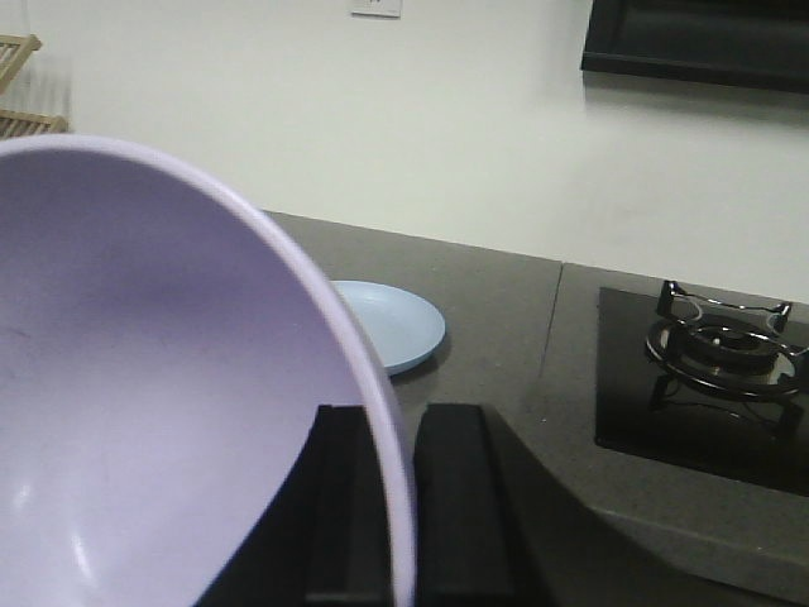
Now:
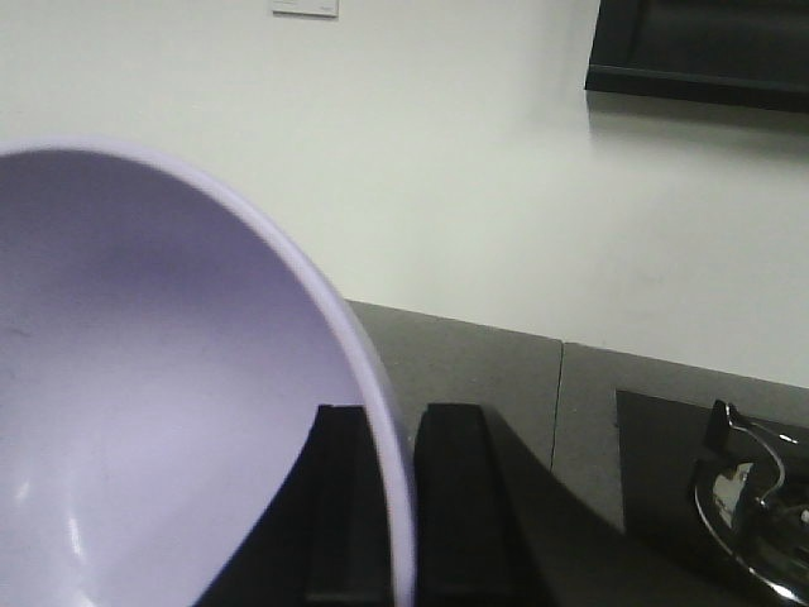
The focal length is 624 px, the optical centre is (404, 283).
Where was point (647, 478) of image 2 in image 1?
[616, 330]
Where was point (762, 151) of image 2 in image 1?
[708, 114]
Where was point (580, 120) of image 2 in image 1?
[577, 92]
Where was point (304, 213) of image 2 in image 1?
[368, 165]
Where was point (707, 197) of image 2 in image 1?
[668, 149]
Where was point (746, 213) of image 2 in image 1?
[697, 160]
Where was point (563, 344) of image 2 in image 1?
[562, 264]
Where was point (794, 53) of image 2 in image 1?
[725, 43]
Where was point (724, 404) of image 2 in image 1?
[670, 282]
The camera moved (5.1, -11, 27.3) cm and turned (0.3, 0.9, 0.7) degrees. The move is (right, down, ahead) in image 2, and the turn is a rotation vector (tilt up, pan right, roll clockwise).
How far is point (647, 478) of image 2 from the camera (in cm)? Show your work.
Same point in image 1: (616, 330)
Lens distortion: small
Corrected for the turn = (616, 330) rotated by (-0.3, -0.9, -0.7) degrees = (606, 331)
Disparity in y = 331 - 478 = -147 px
Pixels from centre = 331 - 283 = 48 px
Depth = (focal length × move down - pixels from centre × move ahead) / disparity = (624 × (-11) - 48 × 27.3) / (-147) = (-6864 - 1310.4) / (-147) = -8174.4 / (-147) = 55.6 cm
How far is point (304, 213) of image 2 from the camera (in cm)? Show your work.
Same point in image 1: (368, 165)
Lens distortion: small
Corrected for the turn = (368, 165) rotated by (-0.3, -0.9, -0.7) degrees = (357, 169)
Disparity in x = 357 - 304 = 53 px
Pixels from centre = 357 - 404 = -47 px
Depth = (focal length × move right - pixels from centre × move ahead) / disparity = (624 × 5.1 - (-47) × 27.3) / 53 = (3182.4 - (-1283.1)) / 53 = 4465.5 / 53 = 84.3 cm
